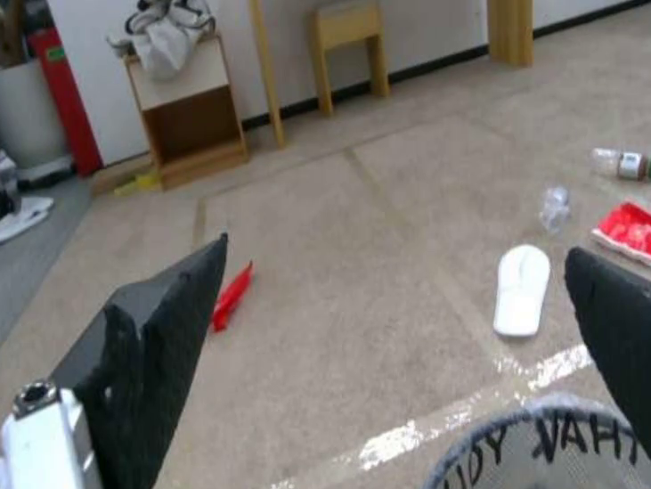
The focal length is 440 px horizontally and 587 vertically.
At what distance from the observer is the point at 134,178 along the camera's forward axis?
2164mm

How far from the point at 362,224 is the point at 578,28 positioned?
7.290 feet

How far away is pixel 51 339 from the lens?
48.79 inches

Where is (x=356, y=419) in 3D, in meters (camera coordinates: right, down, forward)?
(0.057, 0.235, 0.770)

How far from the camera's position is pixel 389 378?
82.3cm

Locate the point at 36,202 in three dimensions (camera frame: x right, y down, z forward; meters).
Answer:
(-1.430, -0.155, 2.286)

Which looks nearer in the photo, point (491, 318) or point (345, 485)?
point (345, 485)

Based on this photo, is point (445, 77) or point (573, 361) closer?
point (573, 361)

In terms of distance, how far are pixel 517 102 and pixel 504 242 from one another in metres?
0.99

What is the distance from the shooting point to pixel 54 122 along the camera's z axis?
2512mm

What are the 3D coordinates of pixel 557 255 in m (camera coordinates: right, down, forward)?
(0.547, 0.018, 0.976)

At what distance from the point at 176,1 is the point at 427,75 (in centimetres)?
139.1

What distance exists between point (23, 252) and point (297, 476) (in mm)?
1618

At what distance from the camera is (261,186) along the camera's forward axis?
178.0cm

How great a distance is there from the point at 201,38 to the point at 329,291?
3.968 feet

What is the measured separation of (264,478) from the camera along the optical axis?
0.73 metres

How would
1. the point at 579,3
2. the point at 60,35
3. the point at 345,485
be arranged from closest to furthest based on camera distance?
the point at 345,485 < the point at 60,35 < the point at 579,3

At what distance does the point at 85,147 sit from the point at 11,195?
0.38m

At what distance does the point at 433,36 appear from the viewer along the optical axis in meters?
2.59

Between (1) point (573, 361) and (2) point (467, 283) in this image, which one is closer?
(1) point (573, 361)

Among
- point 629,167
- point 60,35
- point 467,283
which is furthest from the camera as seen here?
point 60,35

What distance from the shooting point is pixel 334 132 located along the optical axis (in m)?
2.13

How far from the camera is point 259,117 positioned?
2498 mm
